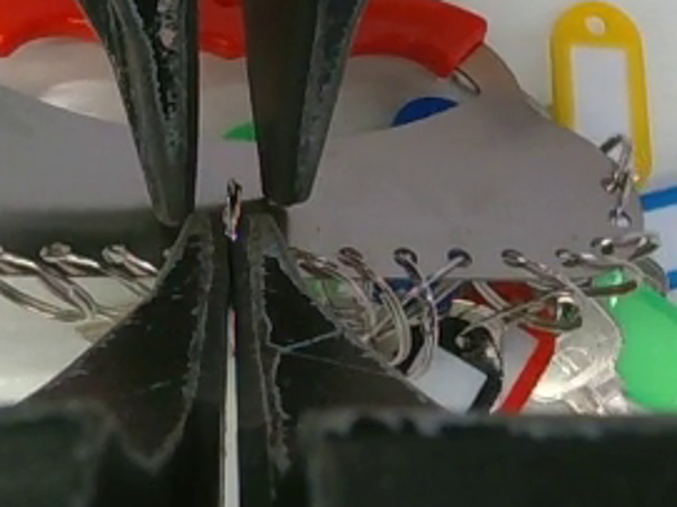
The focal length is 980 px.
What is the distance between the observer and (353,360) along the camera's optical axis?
0.299ft

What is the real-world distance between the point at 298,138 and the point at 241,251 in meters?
0.029

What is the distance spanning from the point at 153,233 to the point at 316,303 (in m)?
0.059

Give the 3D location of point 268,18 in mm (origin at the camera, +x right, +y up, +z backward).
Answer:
(-11, 36, -147)

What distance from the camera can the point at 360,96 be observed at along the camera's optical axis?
0.221 metres

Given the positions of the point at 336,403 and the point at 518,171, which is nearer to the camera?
the point at 336,403

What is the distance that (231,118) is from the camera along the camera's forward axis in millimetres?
215

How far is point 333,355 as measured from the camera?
9.2 cm

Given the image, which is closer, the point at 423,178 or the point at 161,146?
the point at 161,146

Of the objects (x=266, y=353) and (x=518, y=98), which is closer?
(x=266, y=353)

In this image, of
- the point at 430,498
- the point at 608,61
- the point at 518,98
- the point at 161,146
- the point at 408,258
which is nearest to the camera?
the point at 430,498

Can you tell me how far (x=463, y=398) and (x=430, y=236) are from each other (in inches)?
1.84

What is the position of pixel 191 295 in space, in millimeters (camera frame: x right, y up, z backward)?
(-16, -4, -107)

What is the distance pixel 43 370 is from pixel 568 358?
11.0 cm

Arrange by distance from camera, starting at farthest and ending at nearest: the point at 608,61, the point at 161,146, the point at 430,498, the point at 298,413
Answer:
the point at 608,61, the point at 161,146, the point at 298,413, the point at 430,498

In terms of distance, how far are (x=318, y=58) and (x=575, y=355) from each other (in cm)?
10.7

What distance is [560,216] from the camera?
0.184 m

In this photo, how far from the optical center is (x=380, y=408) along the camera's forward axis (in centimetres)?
7.9

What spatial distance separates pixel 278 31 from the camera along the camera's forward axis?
0.144m

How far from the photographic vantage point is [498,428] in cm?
3.5

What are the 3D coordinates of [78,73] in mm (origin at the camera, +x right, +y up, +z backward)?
(-58, 40, -210)

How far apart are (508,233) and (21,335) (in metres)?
0.101

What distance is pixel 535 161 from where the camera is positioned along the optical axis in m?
0.190
